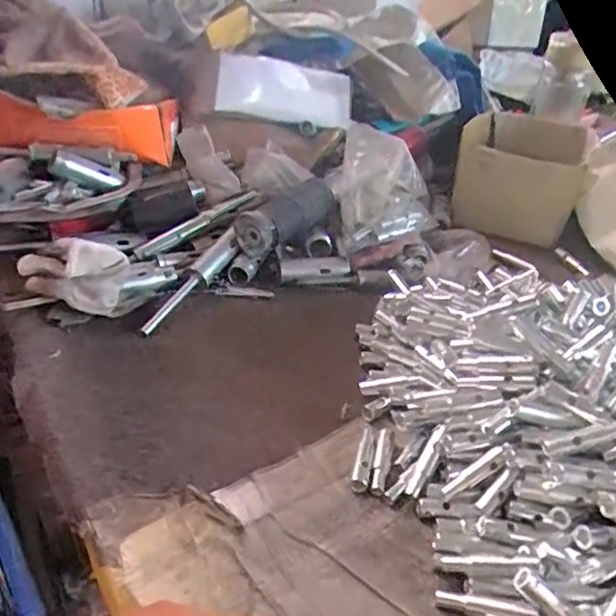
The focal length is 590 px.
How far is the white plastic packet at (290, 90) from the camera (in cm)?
71.7
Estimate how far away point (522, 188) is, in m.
0.679
